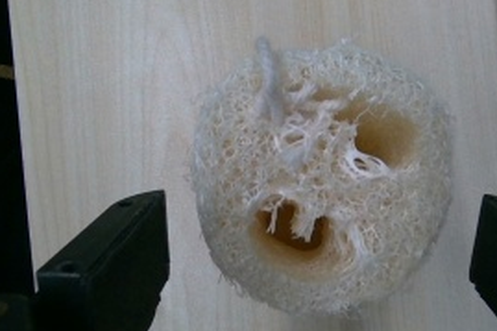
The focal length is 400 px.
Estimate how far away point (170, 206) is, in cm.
17.0
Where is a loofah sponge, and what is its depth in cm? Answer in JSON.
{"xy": [320, 165], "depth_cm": 8.8}
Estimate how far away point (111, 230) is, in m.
0.08
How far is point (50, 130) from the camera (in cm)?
17.3
